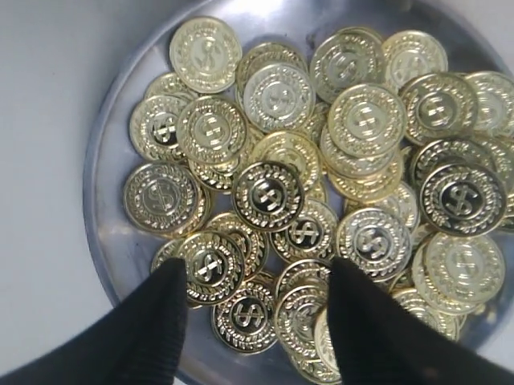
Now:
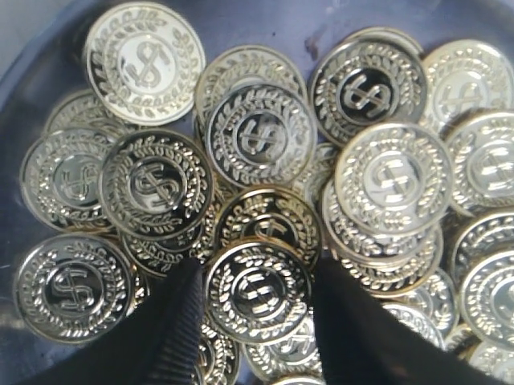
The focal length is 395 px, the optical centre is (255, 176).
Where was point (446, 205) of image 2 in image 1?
[402, 136]
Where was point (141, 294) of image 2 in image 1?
[203, 202]
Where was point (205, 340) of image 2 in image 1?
[244, 234]
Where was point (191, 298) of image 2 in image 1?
on the gripper
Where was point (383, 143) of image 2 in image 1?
[358, 97]
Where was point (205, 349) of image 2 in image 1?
[244, 240]
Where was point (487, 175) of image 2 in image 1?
[429, 116]
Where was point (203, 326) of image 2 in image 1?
[243, 226]
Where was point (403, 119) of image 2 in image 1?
[370, 81]
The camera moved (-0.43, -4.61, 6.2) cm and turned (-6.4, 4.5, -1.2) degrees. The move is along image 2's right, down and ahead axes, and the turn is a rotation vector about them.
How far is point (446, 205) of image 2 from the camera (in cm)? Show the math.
Match in image 1: (402, 136)
Lens distortion: small
Without the rotation = (402, 136) rotated by (6.4, -4.5, 1.2) degrees = (371, 95)
Shift in y = 95 − 205 = -110 px
Pixels from centre = 95 − 176 = -81 px
Depth = (focal length × move down − pixels from centre × move ahead) / shift = (395 × (-4.61) − (-81) × 6.2) / (-110) = (-1820.95 − (-502.2)) / (-110) = -1318.75 / (-110) = 12.0 cm
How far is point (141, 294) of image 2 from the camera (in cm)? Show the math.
Match in image 1: (203, 202)
Lens distortion: small
Without the rotation = (203, 202) rotated by (6.4, -4.5, 1.2) degrees = (171, 156)
Shift in y = 156 − 294 = -138 px
Pixels from centre = 156 − 176 = -20 px
Depth = (focal length × move down − pixels from centre × move ahead) / shift = (395 × (-4.61) − (-20) × 6.2) / (-138) = (-1820.95 − (-124)) / (-138) = -1696.95 / (-138) = 12.3 cm
